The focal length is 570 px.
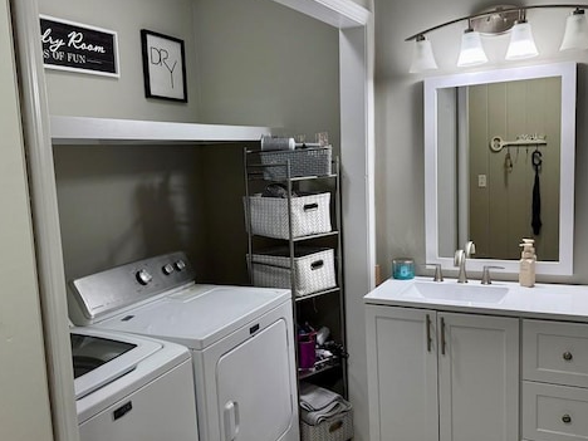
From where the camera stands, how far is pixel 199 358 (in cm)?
195

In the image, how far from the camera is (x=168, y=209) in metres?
3.04

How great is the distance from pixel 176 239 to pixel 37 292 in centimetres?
199

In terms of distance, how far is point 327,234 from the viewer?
9.39 feet

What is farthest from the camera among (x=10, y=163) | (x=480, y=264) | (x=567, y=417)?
(x=480, y=264)

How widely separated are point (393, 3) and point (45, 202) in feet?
7.43

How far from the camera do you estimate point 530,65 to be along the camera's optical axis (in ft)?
8.70

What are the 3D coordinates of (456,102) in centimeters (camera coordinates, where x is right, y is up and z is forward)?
(78, 57, 284)

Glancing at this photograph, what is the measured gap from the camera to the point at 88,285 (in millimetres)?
2281

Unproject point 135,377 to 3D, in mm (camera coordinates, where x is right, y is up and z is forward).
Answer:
(-476, -470, 1676)

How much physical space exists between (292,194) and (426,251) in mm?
767

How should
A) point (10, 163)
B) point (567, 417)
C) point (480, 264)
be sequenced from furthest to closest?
point (480, 264)
point (567, 417)
point (10, 163)

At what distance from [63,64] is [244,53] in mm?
1049

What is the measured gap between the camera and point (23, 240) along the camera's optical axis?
1068 millimetres

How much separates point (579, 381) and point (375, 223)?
1167 millimetres

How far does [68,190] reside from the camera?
2.42 meters

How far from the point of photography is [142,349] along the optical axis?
74.1 inches

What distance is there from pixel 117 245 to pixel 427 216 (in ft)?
5.05

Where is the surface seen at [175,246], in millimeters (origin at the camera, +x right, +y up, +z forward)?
(-647, -144, 3077)

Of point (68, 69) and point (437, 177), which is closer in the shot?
point (68, 69)

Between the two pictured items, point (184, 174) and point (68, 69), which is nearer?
point (68, 69)

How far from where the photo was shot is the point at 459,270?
9.37 ft

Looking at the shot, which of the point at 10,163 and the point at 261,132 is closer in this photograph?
the point at 10,163
